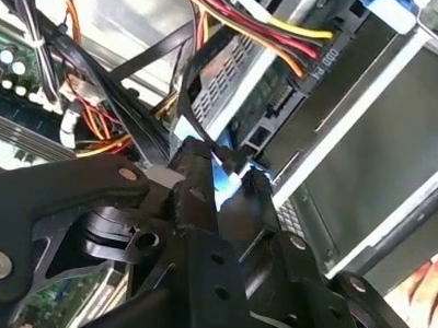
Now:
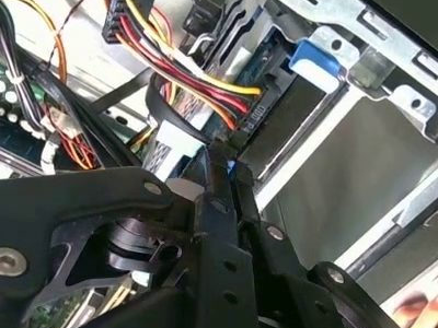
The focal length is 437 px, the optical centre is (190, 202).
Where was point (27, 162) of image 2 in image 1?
[38, 136]
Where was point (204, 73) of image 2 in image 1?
[271, 17]
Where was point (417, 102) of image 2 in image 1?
out of view
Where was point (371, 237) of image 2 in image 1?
[431, 185]
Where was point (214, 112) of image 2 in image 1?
[278, 58]
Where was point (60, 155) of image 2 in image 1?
[80, 125]
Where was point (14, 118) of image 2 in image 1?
[22, 91]
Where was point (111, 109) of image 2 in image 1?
[122, 80]
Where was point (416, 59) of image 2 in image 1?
out of view
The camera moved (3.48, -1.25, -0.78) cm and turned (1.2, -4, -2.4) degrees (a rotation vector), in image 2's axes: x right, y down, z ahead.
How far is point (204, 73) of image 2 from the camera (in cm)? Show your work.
In image 1: (271, 17)
Lens distortion: small
With the camera's turn undone = (271, 17) rotated by (-1.2, 4, 2.4) degrees = (310, 29)
Shift in x = 310 - 204 = 106 px
Pixels from centre = 310 - 190 = 120 px
Depth = (focal length * move right - pixels from centre * move ahead) / shift = (437 * 3.48 - 120 * (-0.78)) / 106 = (1520.76 - (-93.6)) / 106 = 1614.36 / 106 = 15.2 cm
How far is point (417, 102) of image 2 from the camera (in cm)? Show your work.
In image 1: out of view, so can't triangulate
Depth ~ 14.7 cm
